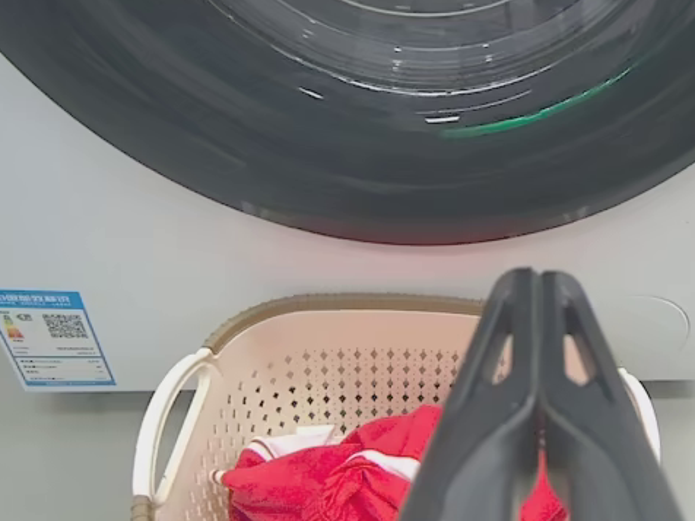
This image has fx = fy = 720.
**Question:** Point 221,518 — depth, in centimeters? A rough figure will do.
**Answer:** 49cm

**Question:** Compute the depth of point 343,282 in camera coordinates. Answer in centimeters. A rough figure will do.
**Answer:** 55cm

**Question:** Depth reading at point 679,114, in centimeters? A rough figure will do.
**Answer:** 38cm

